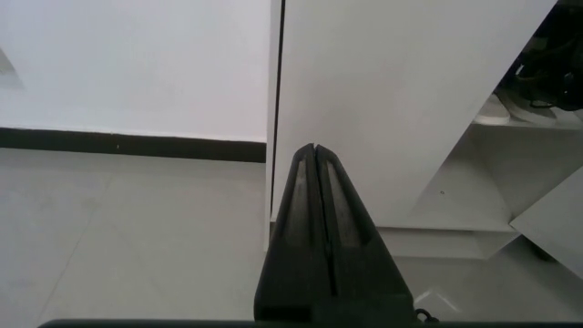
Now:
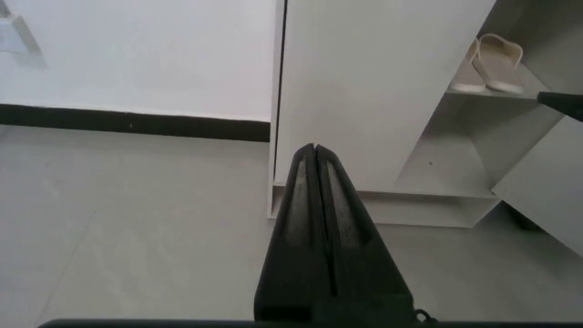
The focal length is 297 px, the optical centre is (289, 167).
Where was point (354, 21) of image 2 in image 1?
[361, 54]
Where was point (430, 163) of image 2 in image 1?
[443, 193]
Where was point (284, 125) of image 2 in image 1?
[279, 164]
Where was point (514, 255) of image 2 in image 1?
[535, 293]
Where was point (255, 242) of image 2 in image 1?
[249, 280]
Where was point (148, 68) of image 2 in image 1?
[133, 88]
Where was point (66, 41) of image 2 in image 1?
[43, 59]
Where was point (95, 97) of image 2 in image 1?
[77, 118]
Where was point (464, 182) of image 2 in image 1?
[480, 216]
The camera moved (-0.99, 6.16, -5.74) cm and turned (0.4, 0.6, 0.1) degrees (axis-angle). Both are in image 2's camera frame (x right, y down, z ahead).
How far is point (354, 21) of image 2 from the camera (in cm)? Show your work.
Match in image 1: (361, 54)
Lens distortion: small
Corrected for the turn = (361, 54) rotated by (-0.4, -0.6, -0.1) degrees = (357, 57)
Disparity in y = 57 − 21 = 36 px
Pixels from centre = 57 − 167 = -110 px
Depth = (focal length × move down − pixels from centre × move ahead) ÷ disparity = (297 × 6.16 − (-110) × (-5.74)) ÷ 36 = (1829.52 − 631.4) ÷ 36 = 1198.12 ÷ 36 = 33.3 cm
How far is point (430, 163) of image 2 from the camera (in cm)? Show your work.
Match in image 1: (443, 193)
Lens distortion: small
Corrected for the turn = (443, 193) rotated by (-0.4, -0.6, -0.1) degrees = (439, 195)
Disparity in y = 195 − 163 = 32 px
Pixels from centre = 195 − 167 = 28 px
Depth = (focal length × move down − pixels from centre × move ahead) ÷ disparity = (297 × 6.16 − 28 × (-5.74)) ÷ 32 = (1829.52 − (-160.72)) ÷ 32 = 1990.24 ÷ 32 = 62.2 cm
